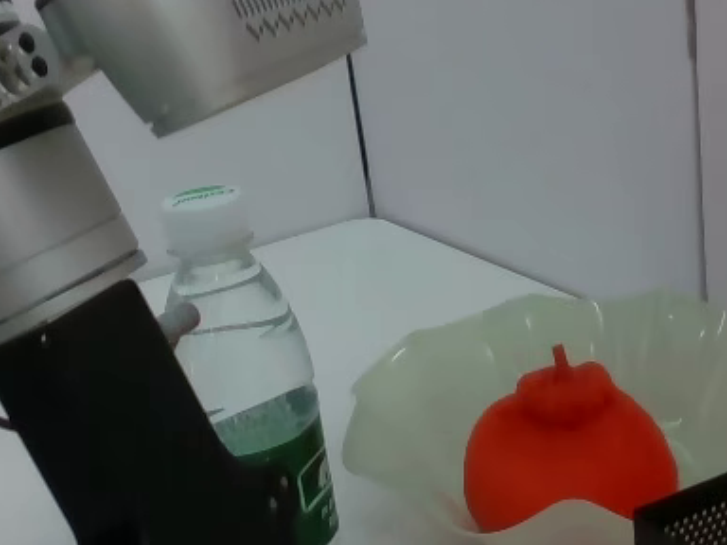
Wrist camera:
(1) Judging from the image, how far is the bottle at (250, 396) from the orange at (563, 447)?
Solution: Approx. 13 cm.
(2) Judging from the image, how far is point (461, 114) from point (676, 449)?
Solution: Approx. 34 cm.
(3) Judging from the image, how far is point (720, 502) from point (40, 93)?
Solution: Approx. 21 cm.
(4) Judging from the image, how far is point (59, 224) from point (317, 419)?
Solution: Approx. 20 cm.
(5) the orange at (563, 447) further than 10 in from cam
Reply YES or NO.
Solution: YES.
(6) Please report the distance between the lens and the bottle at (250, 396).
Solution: Approx. 44 cm.
